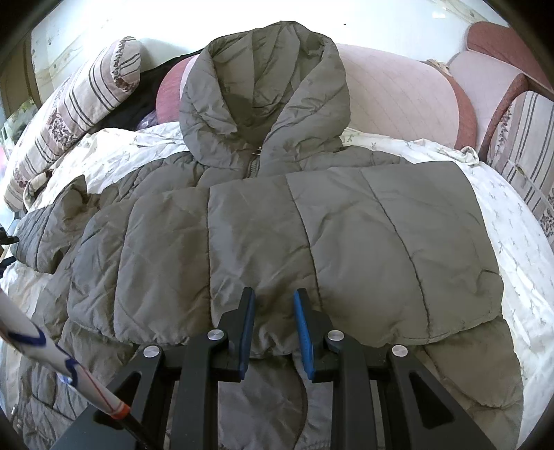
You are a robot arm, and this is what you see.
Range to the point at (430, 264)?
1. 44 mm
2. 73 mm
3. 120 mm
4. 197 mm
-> 3
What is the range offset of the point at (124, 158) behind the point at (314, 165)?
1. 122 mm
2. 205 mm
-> 1
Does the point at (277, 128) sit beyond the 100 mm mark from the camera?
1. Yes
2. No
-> 1
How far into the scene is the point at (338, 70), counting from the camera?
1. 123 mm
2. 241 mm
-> 2
